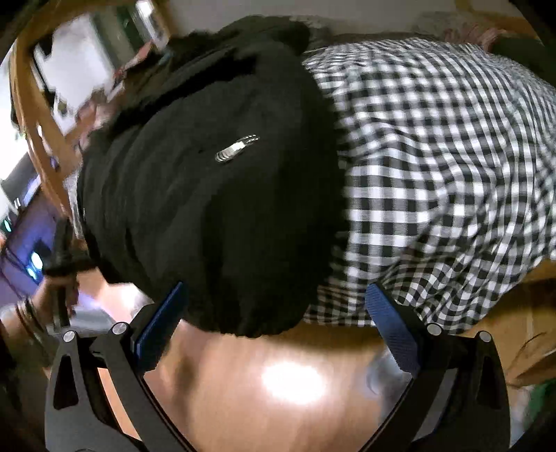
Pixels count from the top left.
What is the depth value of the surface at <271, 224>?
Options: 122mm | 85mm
122mm
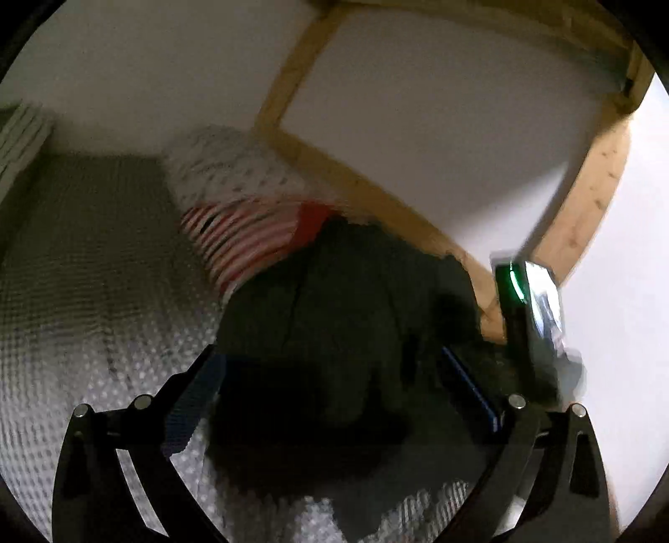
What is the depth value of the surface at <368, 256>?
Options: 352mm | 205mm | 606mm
205mm
